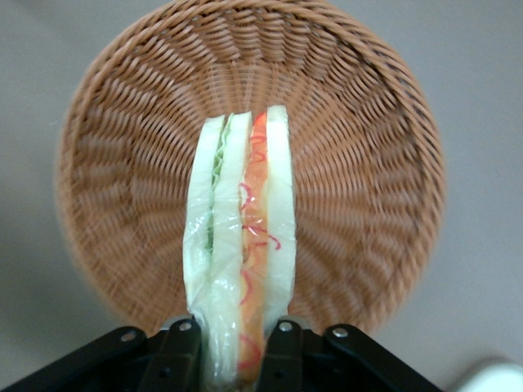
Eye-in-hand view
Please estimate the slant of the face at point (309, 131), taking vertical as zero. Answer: About 87 degrees
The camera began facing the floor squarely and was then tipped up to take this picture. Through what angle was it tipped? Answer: About 10 degrees
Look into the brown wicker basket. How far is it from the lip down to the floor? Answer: About 0.04 metres
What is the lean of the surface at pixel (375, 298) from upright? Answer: About 27 degrees
